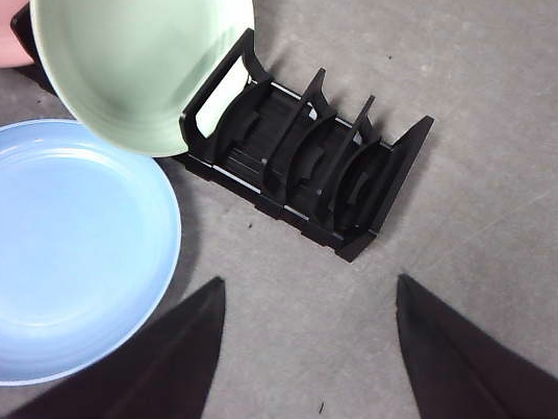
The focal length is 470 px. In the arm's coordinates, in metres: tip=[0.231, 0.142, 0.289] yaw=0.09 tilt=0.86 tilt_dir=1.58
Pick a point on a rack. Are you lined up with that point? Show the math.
Rack: pixel (311, 158)
Spot straight below the gripper: (270, 381)
Error right in the picture ≈ 0.027 m
Error up in the picture ≈ 0.184 m
Picture right, in the arm's axes = (cos(yaw), sin(yaw)) = (cos(0.09), sin(0.09)) = (0.996, 0.090)
Picture up, in the arm's axes = (-sin(yaw), cos(yaw)) = (-0.090, 0.996)
Move = error right × picture right + error up × picture up = 0.027 × (0.996, 0.090) + 0.184 × (-0.090, 0.996) = (0.010, 0.186) m
Goal = tip + move = (0.231, 0.142) + (0.010, 0.186) = (0.241, 0.328) m
Length of the move = √(0.010² + 0.186²) = 0.186 m
Lined up (within 0.02 m)? 0.186 ≥ 0.02, so no
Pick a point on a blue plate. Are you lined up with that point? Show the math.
Blue plate: pixel (57, 249)
Spot straight below the gripper: (270, 381)
Error right in the picture ≈ -0.173 m
Error up in the picture ≈ 0.090 m
Picture right, in the arm's axes = (cos(yaw), sin(yaw)) = (cos(0.09), sin(0.09)) = (0.996, 0.090)
Picture up, in the arm's axes = (-sin(yaw), cos(yaw)) = (-0.090, 0.996)
Move = error right × picture right + error up × picture up = -0.173 × (0.996, 0.090) + 0.090 × (-0.090, 0.996) = (-0.180, 0.074) m
Goal = tip + move = (0.231, 0.142) + (-0.180, 0.074) = (0.051, 0.216) m
Length of the move = √((-0.180)² + 0.074²) = 0.195 m
Lined up (within 0.02 m)? 0.195 ≥ 0.02, so no
